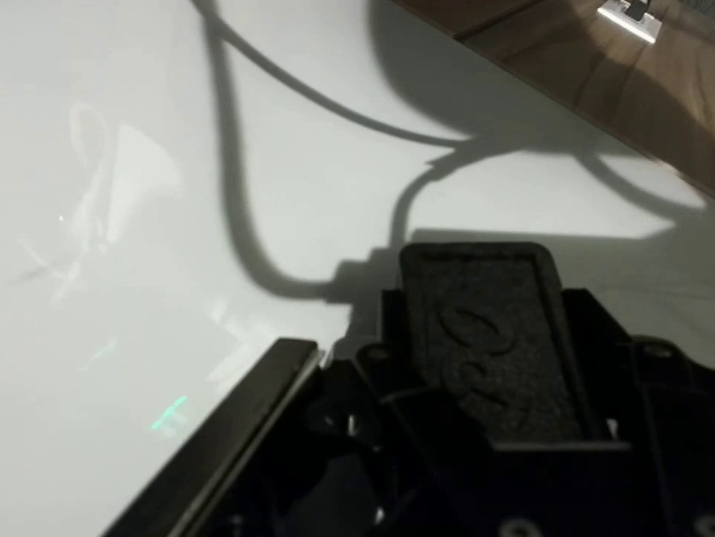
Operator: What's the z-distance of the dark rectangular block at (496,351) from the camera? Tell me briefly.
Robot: Approximately 0.147 m.
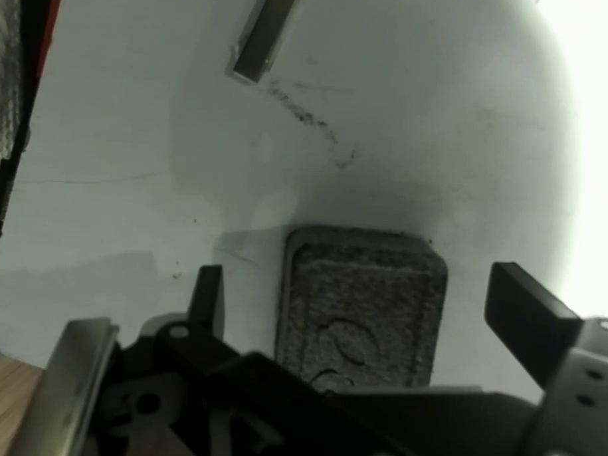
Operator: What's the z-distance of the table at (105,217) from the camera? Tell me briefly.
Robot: Approximately 0.179 m.
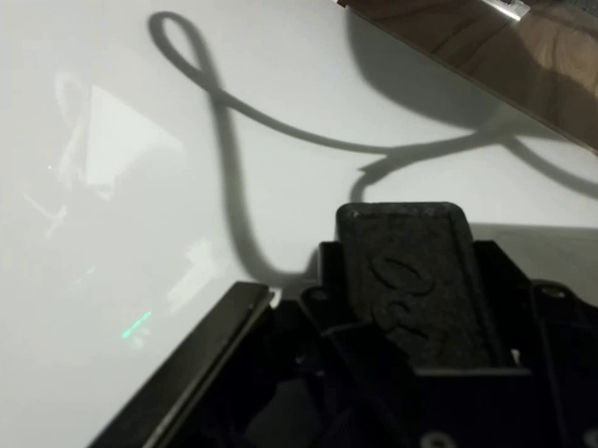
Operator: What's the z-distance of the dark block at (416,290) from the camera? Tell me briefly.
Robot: Approximately 0.147 m.
